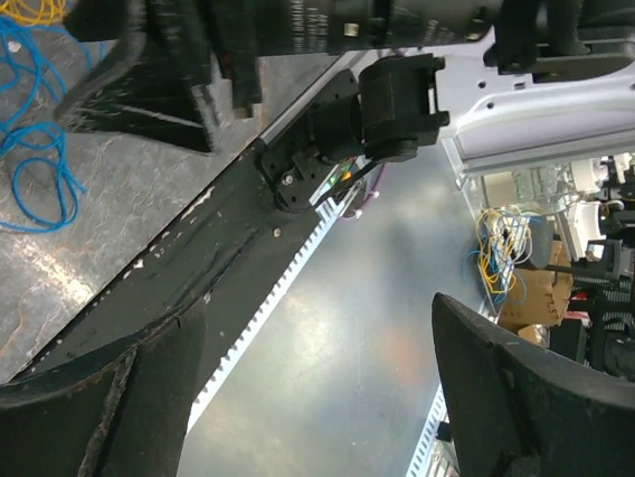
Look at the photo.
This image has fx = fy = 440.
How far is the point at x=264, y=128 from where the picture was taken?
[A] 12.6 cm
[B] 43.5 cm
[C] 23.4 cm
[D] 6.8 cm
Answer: [B]
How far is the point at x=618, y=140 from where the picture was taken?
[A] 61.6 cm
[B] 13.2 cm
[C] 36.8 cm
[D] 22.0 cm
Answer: [A]
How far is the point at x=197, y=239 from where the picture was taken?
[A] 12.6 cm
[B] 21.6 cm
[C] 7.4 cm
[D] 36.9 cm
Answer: [D]
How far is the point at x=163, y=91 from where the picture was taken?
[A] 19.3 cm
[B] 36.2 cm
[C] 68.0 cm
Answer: [A]
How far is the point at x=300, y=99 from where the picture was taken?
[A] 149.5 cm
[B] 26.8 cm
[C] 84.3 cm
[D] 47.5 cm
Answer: [D]
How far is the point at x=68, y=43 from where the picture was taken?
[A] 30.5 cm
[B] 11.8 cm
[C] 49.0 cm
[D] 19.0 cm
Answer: [A]
